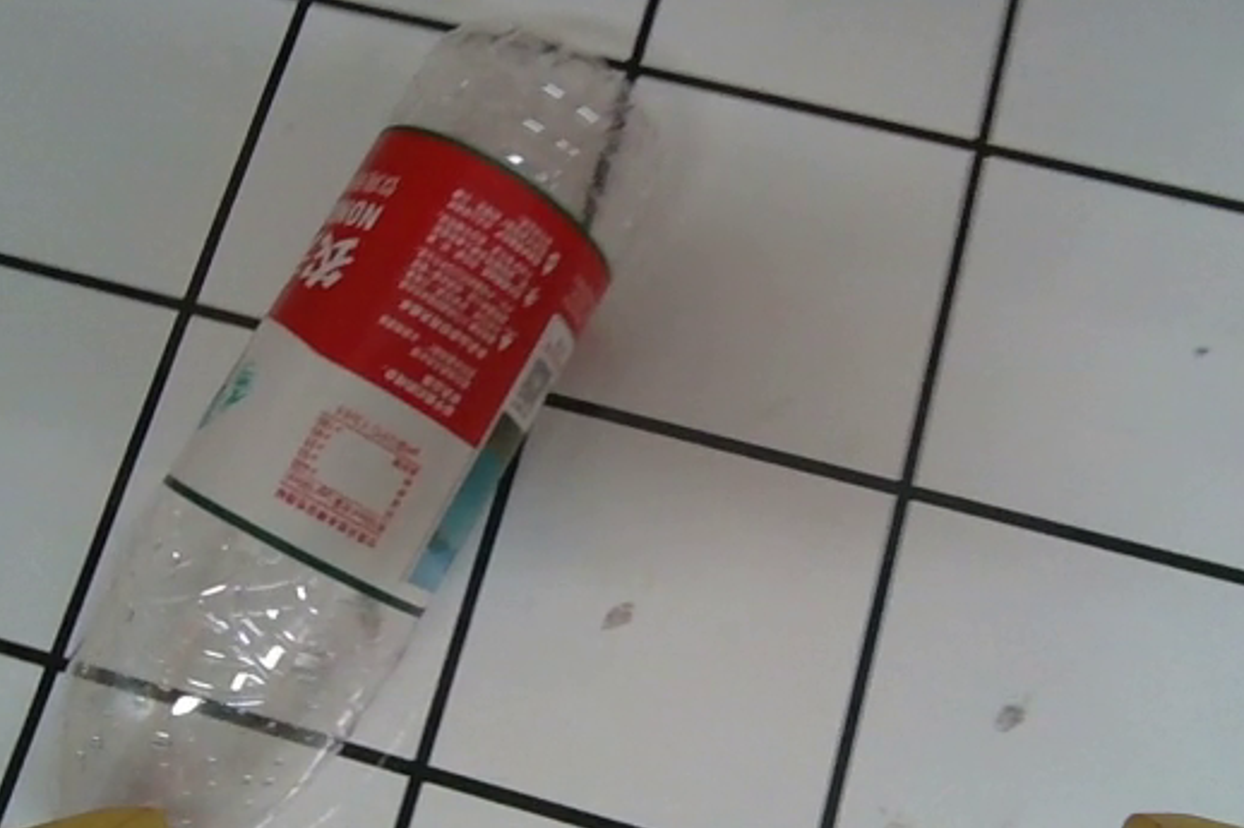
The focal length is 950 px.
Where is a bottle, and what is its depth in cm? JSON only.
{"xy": [294, 543], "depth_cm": 18.4}
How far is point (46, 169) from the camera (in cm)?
26.8
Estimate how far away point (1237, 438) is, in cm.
24.3
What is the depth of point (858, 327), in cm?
25.2
